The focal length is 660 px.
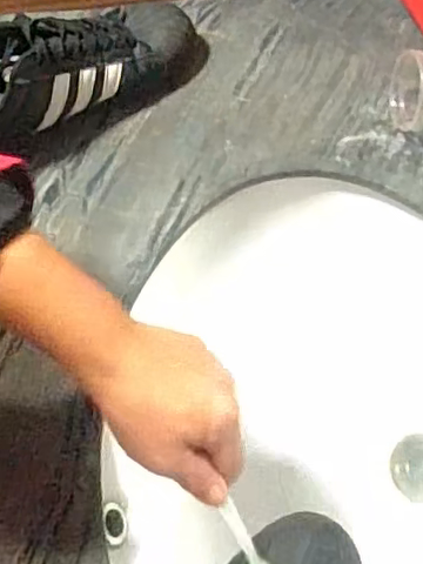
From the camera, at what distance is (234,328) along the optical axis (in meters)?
0.658

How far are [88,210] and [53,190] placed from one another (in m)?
0.037

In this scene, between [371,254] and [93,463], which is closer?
[93,463]

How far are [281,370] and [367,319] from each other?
3.88 inches

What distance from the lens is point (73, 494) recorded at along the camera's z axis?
0.466m

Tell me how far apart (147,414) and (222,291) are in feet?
0.920

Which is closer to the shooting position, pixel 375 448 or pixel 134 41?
pixel 134 41

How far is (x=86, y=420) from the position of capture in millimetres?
480

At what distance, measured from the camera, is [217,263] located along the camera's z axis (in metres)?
0.644

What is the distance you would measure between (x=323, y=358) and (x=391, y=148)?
0.214 metres

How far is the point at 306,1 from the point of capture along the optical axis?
2.134 feet

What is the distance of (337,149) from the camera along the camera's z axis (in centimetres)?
57.1

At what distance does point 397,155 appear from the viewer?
566mm

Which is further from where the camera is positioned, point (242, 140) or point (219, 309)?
point (219, 309)

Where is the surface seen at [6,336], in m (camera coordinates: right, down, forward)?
(-0.150, 0.038, 0.506)

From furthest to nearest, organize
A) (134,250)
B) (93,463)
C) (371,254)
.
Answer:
(371,254), (134,250), (93,463)

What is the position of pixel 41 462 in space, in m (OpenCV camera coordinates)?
(-0.115, 0.122, 0.480)

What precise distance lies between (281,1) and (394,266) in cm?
29.4

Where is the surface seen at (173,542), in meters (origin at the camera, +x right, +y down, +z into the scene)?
(-0.027, 0.194, 0.528)

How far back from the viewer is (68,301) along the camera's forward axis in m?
0.376

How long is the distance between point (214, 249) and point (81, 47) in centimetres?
21.9

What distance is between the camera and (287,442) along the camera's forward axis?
0.657m

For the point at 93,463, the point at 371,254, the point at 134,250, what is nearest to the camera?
the point at 93,463
